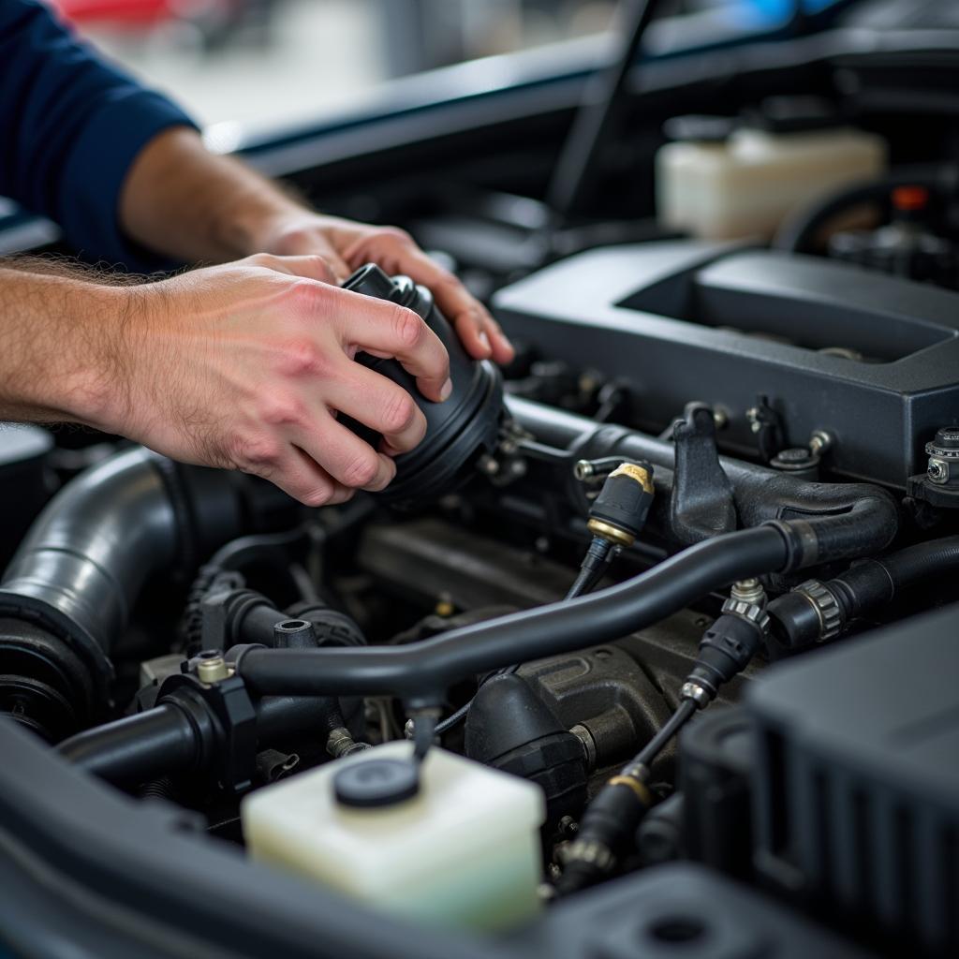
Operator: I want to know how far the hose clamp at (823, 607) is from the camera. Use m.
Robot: 1.21
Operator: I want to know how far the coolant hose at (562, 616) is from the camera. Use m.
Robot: 1.13
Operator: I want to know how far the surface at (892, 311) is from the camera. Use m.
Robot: 1.47
